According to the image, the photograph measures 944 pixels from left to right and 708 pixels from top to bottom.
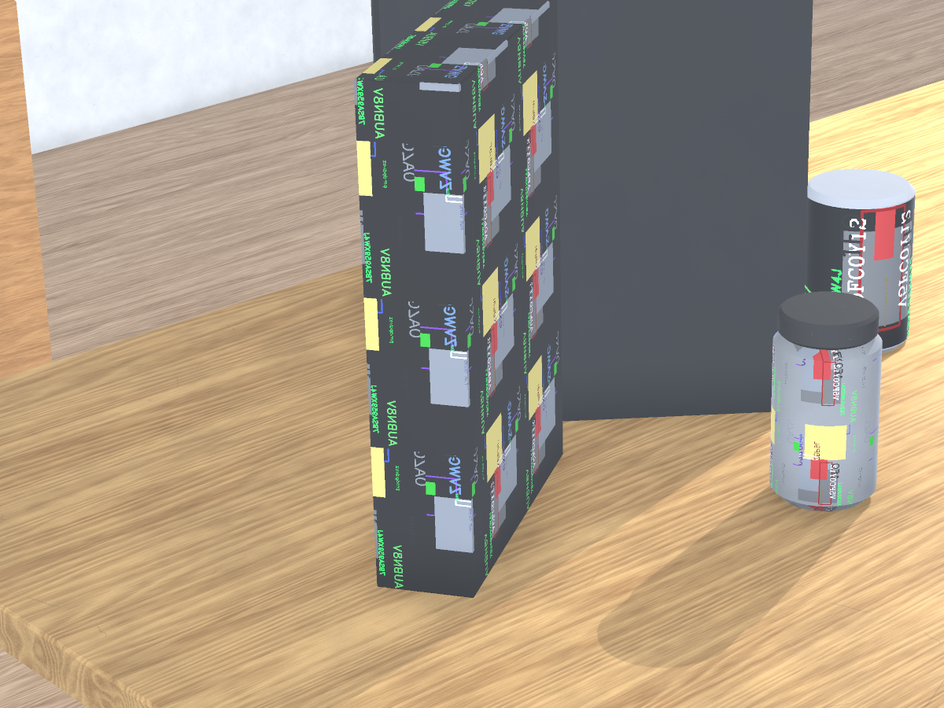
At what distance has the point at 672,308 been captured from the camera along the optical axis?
1495 millimetres

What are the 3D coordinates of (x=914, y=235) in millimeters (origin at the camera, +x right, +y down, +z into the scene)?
(337, -90, 1824)

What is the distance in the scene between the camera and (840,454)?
1371 mm

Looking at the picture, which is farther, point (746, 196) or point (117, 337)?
point (117, 337)

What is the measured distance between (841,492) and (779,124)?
0.23 metres

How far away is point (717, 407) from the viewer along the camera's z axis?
152.2 centimetres

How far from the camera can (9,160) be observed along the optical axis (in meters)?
2.95

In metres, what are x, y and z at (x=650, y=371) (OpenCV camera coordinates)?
(0.112, 0.011, 1.510)

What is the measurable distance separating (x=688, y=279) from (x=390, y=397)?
0.29m

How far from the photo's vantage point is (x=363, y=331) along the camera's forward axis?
65.79 inches

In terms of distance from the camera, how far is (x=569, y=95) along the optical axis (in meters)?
1.44

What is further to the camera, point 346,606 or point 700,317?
point 700,317

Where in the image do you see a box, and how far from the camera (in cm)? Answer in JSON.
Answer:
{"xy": [461, 286], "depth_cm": 123.5}

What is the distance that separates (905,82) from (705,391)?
3326 mm

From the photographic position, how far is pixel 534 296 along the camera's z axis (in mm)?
1373

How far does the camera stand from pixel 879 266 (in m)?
1.58

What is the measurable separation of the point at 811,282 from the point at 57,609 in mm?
573

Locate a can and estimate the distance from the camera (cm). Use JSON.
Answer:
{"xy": [863, 243], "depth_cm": 157.2}

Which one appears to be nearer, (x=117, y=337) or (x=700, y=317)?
(x=700, y=317)
